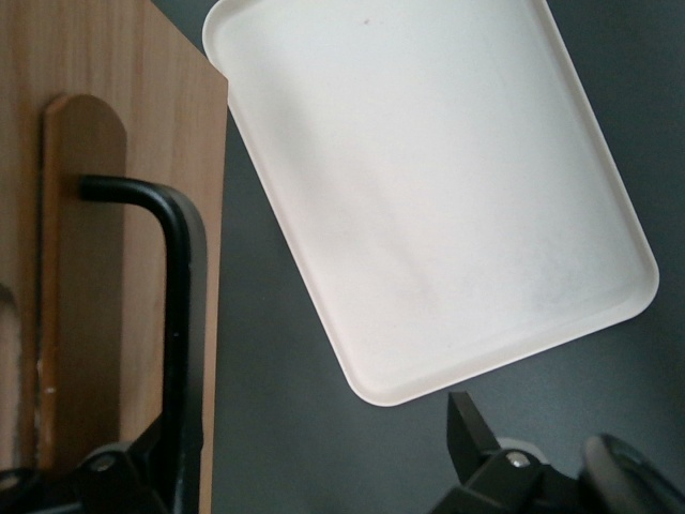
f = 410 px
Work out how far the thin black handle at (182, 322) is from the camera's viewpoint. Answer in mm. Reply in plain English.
About 112 mm.
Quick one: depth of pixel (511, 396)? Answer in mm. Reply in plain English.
Maybe 354 mm.
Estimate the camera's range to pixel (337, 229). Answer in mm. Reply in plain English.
Depth: 362 mm.
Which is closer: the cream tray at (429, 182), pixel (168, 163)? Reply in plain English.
Pixel (168, 163) is the nearer one.
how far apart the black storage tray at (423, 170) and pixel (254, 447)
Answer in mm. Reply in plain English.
There isn't a black storage tray in this view.
